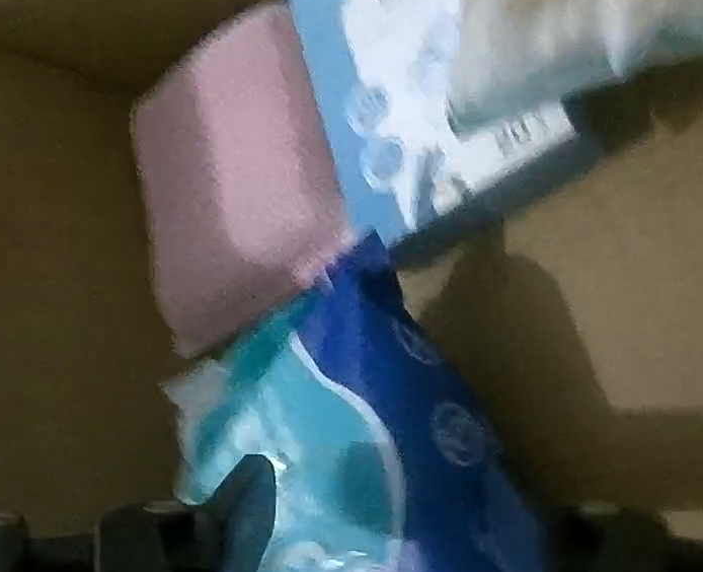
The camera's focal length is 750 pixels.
Query: Which is the closer of the two, pixel column 101, row 306 or pixel column 506, row 18?
Result: Pixel column 506, row 18.
Query: pixel column 306, row 448 vs pixel column 161, row 164, which is further away
Result: Pixel column 161, row 164.
Query: So how far is pixel column 649, row 476 from pixel column 306, row 448? Roughly is fine. Spell it out.
Result: Eight centimetres.
Query: Any idea how far pixel column 506, row 18 is from pixel column 37, row 236? Roughly is fine. Spell it out.
Result: Seventeen centimetres.
Query: distance from camera to pixel column 38, row 112? Roughly is fine. Spell it out.
Result: Twenty-seven centimetres.
Query: How far is pixel column 37, row 236 from where the picture was taken? Roughly is fine. Spell it out.
Result: Twenty-five centimetres.
Query: For this image, determine the depth of pixel column 649, row 476. Roughly is fine. Spell it out.
Result: Sixteen centimetres.
Query: What's the spatial distance between pixel column 101, row 306 and pixel column 161, row 164? Roughly is fine. Spell it out.
Result: Five centimetres.
